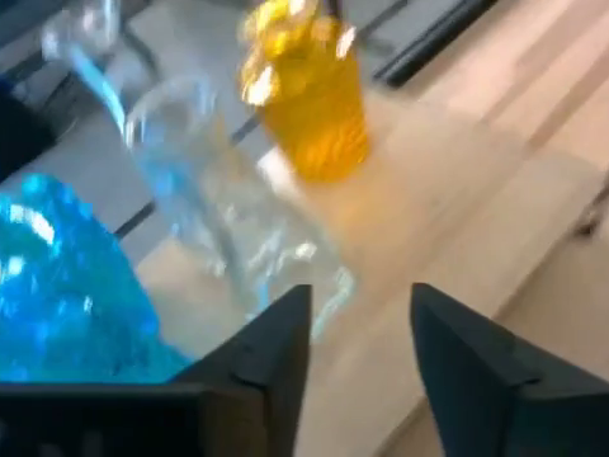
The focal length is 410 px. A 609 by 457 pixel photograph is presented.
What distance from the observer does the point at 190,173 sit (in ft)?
0.720

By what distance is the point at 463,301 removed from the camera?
0.197m

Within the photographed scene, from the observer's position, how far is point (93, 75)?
18.2cm

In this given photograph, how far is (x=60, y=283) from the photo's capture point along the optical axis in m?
0.176

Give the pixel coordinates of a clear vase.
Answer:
(231, 221)

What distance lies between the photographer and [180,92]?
8.25 inches

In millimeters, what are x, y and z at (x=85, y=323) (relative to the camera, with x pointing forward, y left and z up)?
(170, 88, -38)

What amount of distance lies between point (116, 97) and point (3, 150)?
2.790 metres

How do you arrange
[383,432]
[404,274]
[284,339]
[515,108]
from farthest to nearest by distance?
[515,108], [404,274], [383,432], [284,339]

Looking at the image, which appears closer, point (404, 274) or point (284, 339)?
point (284, 339)

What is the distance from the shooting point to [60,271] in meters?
0.179

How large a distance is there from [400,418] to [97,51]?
205mm

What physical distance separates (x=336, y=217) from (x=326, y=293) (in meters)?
0.052

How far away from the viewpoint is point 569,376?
0.058 m

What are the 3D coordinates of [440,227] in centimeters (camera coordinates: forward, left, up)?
(22.5, -7.6, 0.0)

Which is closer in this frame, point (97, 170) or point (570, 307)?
point (570, 307)

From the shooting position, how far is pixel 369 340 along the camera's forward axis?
0.202m

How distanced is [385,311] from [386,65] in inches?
10.10
